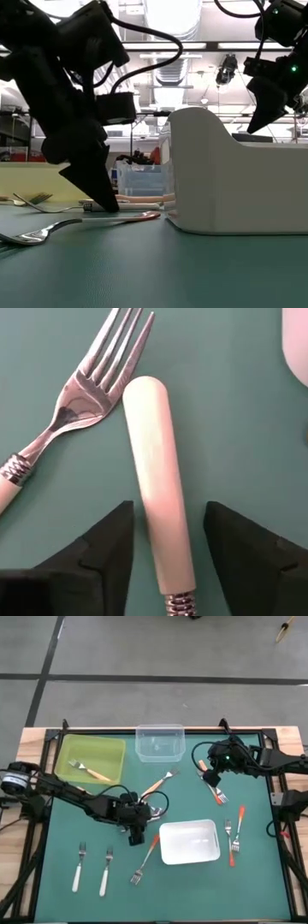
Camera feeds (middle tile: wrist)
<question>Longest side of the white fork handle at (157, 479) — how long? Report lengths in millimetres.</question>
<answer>about 79 millimetres</answer>
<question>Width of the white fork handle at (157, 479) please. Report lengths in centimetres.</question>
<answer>about 1.5 centimetres</answer>
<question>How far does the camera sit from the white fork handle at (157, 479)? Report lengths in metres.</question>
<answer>about 0.097 metres</answer>
